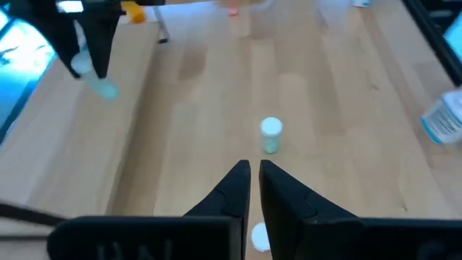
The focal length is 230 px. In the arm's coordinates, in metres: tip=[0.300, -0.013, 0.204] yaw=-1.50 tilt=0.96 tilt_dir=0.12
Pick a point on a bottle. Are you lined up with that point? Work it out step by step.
Bottle: at (442, 118)
Where the gripper would land if lowered straight down: (255, 238)
Offset right in the picture ≈ 0.255 m
Offset up in the picture ≈ 0.142 m
Picture right, in the arm's axes = (cos(yaw), sin(yaw)) = (cos(-1.50), sin(-1.50)) = (0.071, -0.997)
Picture up, in the arm's axes = (-sin(yaw), cos(yaw)) = (0.997, 0.071)
Move = offset right × picture right + offset up × picture up = 0.255 × (0.071, -0.997) + 0.142 × (0.997, 0.071) = (0.160, -0.244) m
New position = tip + move = (0.300, -0.013) + (0.160, -0.244) = (0.460, -0.257) m
Distance to move = √(0.160² + (-0.244)²) = 0.292 m
Lined up (within 0.02 m)? 0.292 ≥ 0.02, so no
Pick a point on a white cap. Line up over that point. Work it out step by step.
White cap: at (271, 123)
Where the gripper would land if lowered straight down: (255, 238)
Offset right in the picture ≈ 0.029 m
Offset up in the picture ≈ 0.135 m
Picture right, in the arm's axes = (cos(yaw), sin(yaw)) = (cos(-1.50), sin(-1.50)) = (0.071, -0.997)
Picture up, in the arm's axes = (-sin(yaw), cos(yaw)) = (0.997, 0.071)
Move = offset right × picture right + offset up × picture up = 0.029 × (0.071, -0.997) + 0.135 × (0.997, 0.071) = (0.137, -0.019) m
New position = tip + move = (0.300, -0.013) + (0.137, -0.019) = (0.437, -0.032) m
Distance to move = √(0.137² + (-0.019)²) = 0.138 m
Lined up before the move (within 0.02 m)? 0.138 ≥ 0.02, so no
